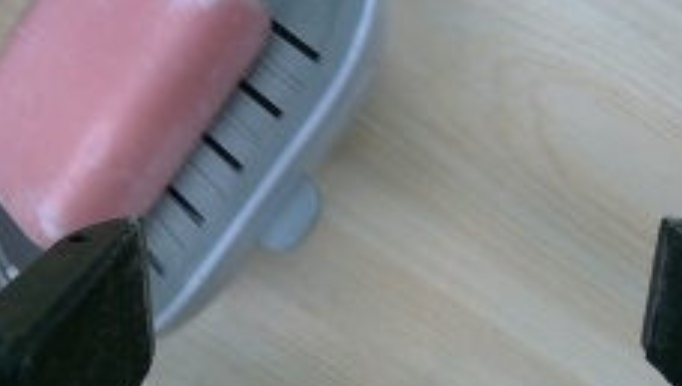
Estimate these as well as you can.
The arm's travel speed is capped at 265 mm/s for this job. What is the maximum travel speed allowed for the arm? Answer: The arm may travel at up to 265 mm/s.
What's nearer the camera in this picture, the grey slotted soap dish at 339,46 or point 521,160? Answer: Looking at the grey slotted soap dish at 339,46 and point 521,160, what sits nearer the lens is the grey slotted soap dish at 339,46.
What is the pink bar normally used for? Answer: It is normally used for washing hands or the body.
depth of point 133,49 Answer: The picture puts point 133,49 at a depth of 16.7 cm.
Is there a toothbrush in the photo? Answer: No, there isn't.
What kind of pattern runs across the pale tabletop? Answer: Wood grain
